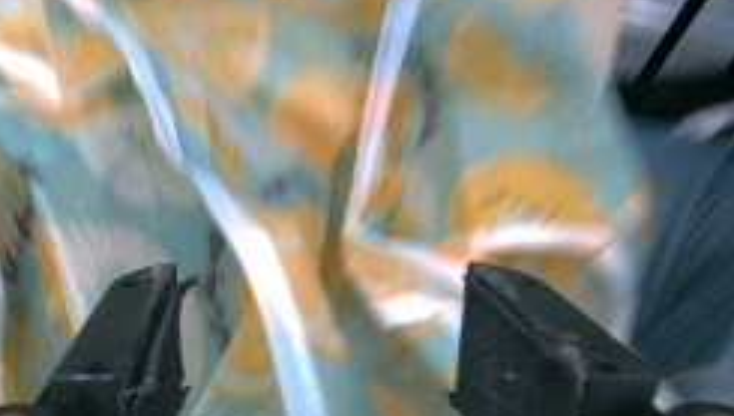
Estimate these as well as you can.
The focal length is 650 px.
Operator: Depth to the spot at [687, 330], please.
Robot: 30.6 cm
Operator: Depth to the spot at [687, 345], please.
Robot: 30.1 cm
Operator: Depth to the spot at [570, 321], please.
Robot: 8.7 cm
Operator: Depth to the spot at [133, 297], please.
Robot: 8.8 cm
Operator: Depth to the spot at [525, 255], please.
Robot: 19.9 cm
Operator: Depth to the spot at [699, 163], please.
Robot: 36.4 cm
